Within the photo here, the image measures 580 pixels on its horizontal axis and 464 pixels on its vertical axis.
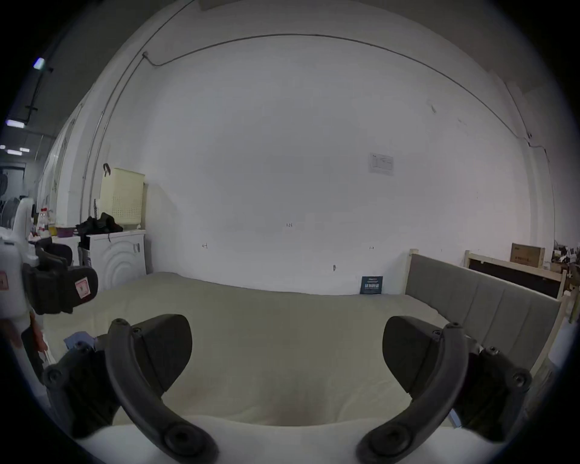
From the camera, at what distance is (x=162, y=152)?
1.213 m

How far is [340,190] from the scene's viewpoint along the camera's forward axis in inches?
45.67

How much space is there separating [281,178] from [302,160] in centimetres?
20.0

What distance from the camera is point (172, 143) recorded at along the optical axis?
3.945 ft

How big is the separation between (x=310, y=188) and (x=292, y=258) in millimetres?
510

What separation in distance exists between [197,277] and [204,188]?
2.346 feet

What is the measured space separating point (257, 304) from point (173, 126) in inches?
67.82

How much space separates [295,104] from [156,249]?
174.1 centimetres

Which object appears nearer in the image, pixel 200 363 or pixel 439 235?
pixel 200 363

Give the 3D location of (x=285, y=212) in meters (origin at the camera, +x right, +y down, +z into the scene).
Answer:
(-0.033, -0.140, 1.186)

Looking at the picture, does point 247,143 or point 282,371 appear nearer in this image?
point 282,371

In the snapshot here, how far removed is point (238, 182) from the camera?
1191 mm

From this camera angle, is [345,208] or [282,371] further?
[345,208]

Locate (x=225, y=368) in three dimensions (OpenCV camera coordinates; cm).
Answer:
(-20.8, 43.8, 41.6)

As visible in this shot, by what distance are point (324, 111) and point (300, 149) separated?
1.351ft

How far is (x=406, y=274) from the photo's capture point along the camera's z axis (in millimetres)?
1104

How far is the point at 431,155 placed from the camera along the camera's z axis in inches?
43.07

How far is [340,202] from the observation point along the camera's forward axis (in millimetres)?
1165

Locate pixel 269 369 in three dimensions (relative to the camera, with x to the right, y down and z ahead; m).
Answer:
(-0.069, 0.447, 0.443)

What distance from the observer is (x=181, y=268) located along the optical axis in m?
1.253

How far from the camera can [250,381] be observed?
1.243 ft
